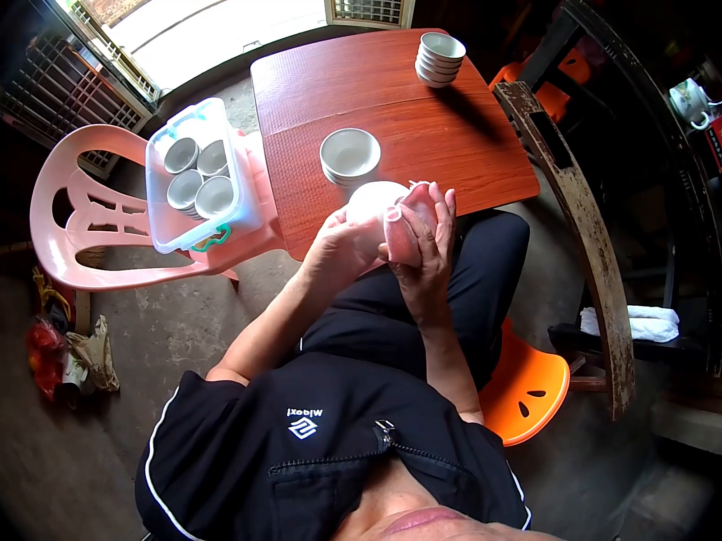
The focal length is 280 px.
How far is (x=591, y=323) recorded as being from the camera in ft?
2.425

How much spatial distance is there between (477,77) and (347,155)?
45.3cm

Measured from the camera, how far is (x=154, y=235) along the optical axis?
1.523 feet

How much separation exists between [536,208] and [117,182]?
215.1 cm

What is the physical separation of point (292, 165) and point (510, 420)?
80.7 cm

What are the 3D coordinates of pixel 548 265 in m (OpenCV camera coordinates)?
(0.845, -0.019, 1.045)

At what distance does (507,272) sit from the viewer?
47.9cm

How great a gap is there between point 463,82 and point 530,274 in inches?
34.73

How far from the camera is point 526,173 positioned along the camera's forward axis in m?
0.537

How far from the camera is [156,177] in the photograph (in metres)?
0.495

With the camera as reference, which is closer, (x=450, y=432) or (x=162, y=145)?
(x=450, y=432)

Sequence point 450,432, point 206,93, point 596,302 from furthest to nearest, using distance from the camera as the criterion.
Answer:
1. point 206,93
2. point 596,302
3. point 450,432

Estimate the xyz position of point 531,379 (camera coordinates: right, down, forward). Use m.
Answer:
(0.470, 0.297, 0.614)

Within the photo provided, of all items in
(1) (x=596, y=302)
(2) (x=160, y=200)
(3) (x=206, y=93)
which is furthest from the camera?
(3) (x=206, y=93)

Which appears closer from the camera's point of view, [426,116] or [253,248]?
[426,116]

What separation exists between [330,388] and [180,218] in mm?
536

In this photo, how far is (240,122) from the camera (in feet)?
3.783

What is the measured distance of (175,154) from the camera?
0.535 m

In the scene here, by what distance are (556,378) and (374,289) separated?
0.541m

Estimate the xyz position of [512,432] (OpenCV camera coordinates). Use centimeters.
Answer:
(38.2, 40.7, 53.3)

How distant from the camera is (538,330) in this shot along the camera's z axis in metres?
1.074

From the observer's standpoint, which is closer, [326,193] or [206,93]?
[326,193]

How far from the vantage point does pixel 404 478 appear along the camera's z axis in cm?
18.6
